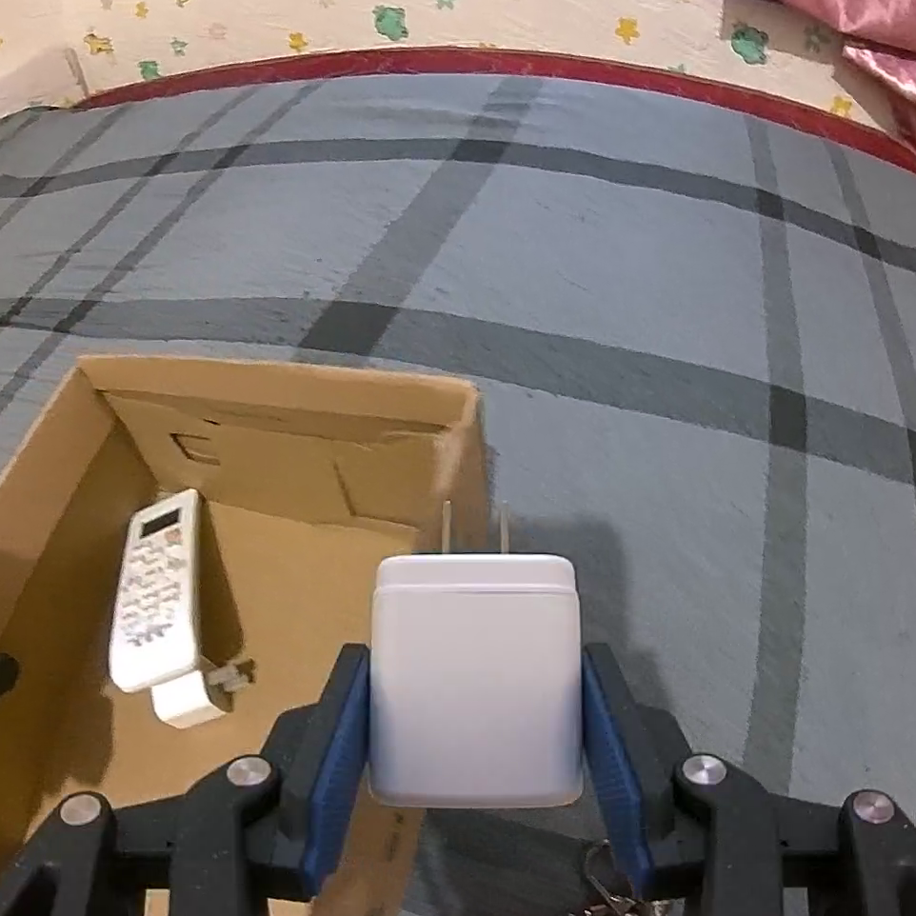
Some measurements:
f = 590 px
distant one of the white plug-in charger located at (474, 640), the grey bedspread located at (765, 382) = the grey bedspread
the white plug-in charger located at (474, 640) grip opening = 3.9 cm
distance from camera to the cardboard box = 27.5 cm
